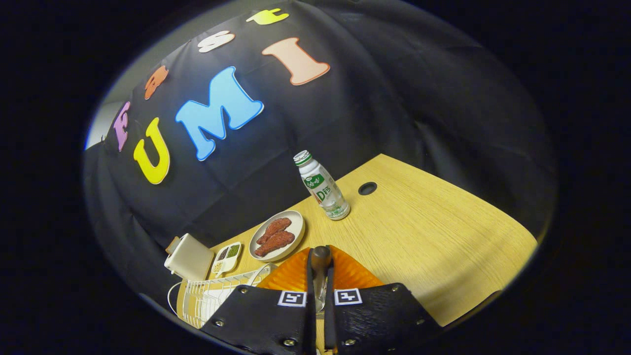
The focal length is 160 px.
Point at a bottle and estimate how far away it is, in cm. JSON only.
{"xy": [323, 186], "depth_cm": 33.2}
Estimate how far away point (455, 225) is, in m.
0.191
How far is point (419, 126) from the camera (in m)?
0.529
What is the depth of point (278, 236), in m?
0.426
